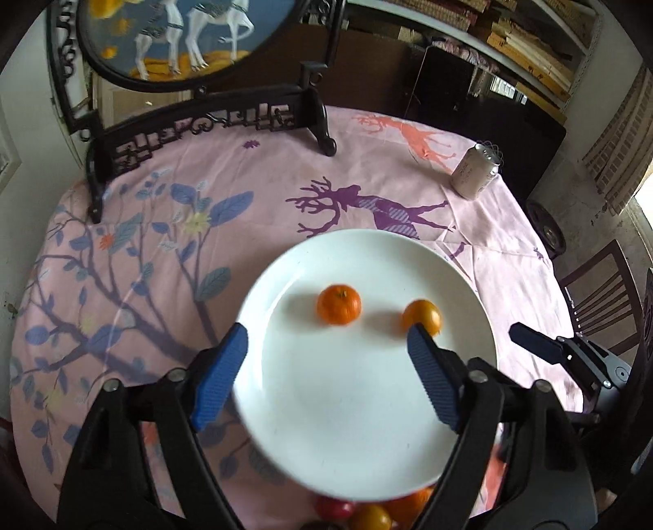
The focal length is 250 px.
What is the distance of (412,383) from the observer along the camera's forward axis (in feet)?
0.68

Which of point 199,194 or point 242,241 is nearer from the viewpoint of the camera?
point 242,241

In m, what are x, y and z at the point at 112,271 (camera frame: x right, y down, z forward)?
(-0.247, 0.015, 0.211)

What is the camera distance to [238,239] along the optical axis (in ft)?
0.84

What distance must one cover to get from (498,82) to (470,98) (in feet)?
1.38

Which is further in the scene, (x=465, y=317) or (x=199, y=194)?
(x=199, y=194)

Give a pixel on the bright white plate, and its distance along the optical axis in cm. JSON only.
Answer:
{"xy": [367, 407], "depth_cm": 19.0}

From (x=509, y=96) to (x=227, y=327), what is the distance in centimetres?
258.4

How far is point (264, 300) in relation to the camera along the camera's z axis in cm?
20.5

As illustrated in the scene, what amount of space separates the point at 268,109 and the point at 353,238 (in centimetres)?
25.5

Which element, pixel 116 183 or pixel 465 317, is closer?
pixel 465 317

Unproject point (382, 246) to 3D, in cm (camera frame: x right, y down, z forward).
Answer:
(5.8, -1.2, 25.8)

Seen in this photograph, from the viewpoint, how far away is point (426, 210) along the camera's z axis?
1.110 ft

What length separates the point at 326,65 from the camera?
0.30m

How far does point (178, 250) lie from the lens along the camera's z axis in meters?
0.24

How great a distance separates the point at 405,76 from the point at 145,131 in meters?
0.97

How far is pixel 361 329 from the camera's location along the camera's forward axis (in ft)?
0.75

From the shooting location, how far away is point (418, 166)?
15.87 inches
